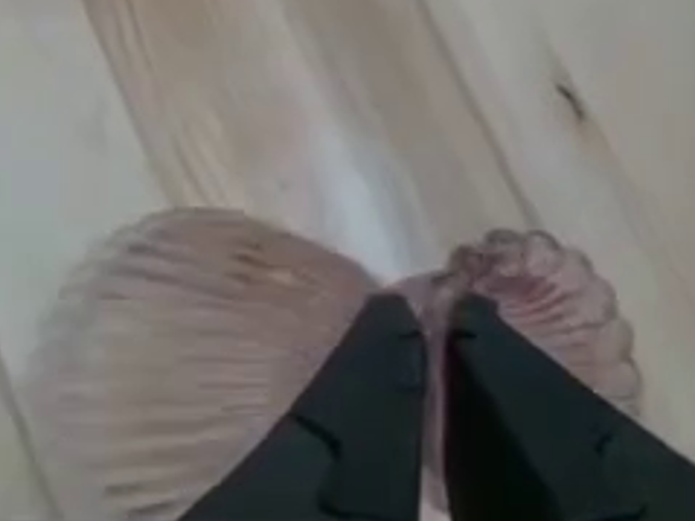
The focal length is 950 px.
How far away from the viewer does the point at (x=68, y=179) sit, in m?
0.208 m or so.

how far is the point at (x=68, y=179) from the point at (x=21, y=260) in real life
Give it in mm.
That's roughly 20 mm.

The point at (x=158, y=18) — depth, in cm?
22.0 cm, roughly.

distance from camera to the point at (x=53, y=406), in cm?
I'd estimate 19.7 cm.

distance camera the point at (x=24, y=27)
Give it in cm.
Depth: 21.4 cm.

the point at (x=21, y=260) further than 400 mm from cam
no

